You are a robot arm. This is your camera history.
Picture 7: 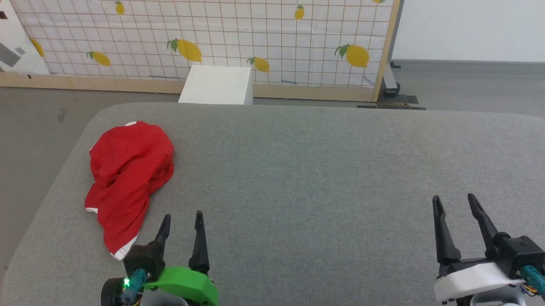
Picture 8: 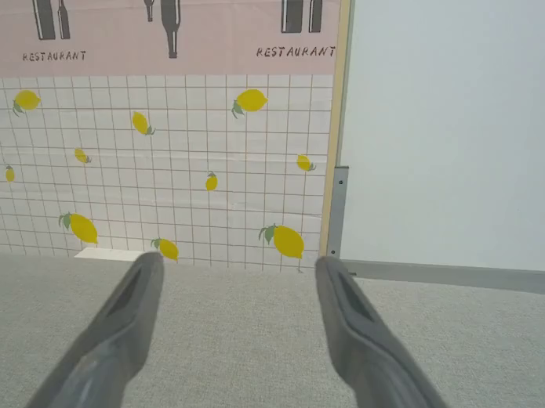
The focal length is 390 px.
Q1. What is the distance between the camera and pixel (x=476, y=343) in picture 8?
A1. Around 0.381 m

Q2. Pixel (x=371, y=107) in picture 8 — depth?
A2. Around 1.080 m

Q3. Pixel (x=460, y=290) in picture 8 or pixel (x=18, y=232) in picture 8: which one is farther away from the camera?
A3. Pixel (x=18, y=232) in picture 8

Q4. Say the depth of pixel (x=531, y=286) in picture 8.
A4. Around 1.182 m

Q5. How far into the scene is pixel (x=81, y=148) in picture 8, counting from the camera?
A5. Around 0.999 m

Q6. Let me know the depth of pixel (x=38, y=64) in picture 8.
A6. Around 0.939 m

